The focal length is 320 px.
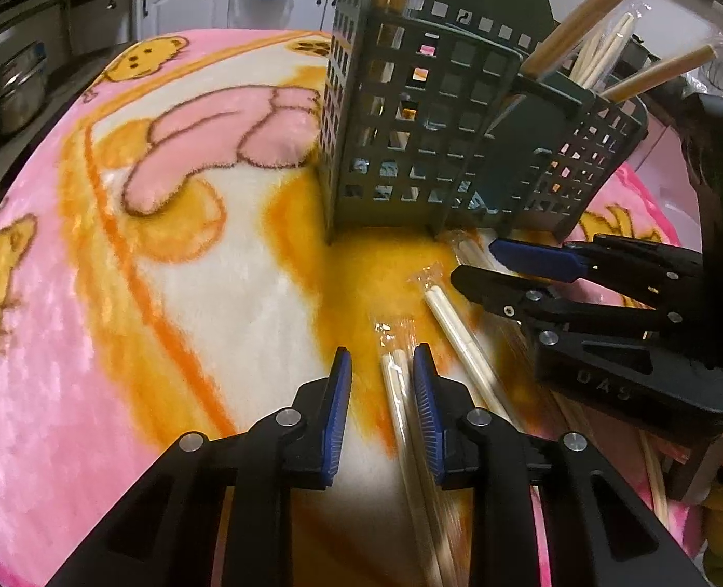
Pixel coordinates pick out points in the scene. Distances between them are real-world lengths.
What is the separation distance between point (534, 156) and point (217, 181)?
6.88 inches

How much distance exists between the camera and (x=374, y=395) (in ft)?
0.391

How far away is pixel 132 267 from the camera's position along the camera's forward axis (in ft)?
0.411

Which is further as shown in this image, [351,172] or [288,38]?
[288,38]

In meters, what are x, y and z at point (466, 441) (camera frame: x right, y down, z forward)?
(0.026, 0.038, 0.073)

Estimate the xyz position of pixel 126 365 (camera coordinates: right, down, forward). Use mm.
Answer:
(-96, 30, 102)

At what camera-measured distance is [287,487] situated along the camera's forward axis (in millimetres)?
63

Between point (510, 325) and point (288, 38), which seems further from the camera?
point (288, 38)

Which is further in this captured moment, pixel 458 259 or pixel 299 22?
pixel 299 22

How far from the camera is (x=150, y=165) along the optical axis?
0.163 metres

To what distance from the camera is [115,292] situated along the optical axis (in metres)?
0.117

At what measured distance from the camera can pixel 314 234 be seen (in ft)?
0.513

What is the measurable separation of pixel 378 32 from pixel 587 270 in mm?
144

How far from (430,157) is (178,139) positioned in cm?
17.6

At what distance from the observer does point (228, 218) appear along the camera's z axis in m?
0.151

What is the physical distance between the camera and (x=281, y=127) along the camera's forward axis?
20.5cm

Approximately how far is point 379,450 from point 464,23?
0.216m

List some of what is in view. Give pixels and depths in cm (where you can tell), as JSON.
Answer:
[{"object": "steel pot", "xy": [13, 93]}, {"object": "dark green lattice utensil holder", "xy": [460, 134], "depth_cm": 12.0}]
